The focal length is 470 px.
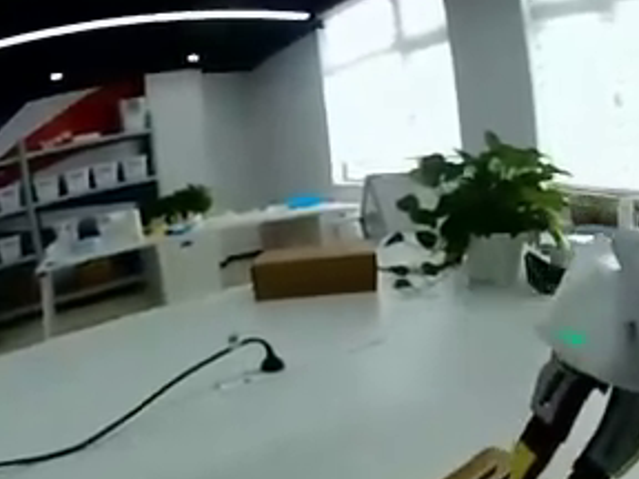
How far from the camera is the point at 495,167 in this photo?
108.6cm

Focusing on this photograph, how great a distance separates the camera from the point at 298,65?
17.333 feet

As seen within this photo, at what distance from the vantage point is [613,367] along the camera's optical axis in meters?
0.18

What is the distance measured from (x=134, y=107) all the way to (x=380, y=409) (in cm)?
587.9

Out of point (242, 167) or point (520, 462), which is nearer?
point (520, 462)

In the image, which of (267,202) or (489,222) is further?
(267,202)

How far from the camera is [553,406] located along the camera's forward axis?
0.27 meters

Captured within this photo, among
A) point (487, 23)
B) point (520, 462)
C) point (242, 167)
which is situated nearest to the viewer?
point (520, 462)

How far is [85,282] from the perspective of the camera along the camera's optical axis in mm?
4851

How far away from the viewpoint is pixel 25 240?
4901 millimetres

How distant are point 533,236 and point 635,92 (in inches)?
74.35

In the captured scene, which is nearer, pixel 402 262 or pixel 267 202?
pixel 402 262

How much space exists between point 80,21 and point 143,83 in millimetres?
1781

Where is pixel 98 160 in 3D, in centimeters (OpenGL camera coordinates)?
(-268.0, 110.6, -535.2)

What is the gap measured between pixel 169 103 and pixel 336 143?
240.0 cm

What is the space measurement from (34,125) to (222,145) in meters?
2.52

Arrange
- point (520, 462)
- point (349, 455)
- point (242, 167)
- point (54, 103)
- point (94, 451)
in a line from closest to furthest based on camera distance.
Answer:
1. point (520, 462)
2. point (349, 455)
3. point (94, 451)
4. point (54, 103)
5. point (242, 167)

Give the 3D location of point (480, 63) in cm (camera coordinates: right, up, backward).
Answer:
(110.9, 131.7, -307.1)

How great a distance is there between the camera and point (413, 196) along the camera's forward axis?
1.17m

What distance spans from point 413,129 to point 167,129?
330.8 centimetres

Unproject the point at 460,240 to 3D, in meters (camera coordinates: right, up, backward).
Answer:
(0.332, 0.007, -1.087)

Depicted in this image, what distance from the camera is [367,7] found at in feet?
13.74

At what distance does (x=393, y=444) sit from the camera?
18.78 inches
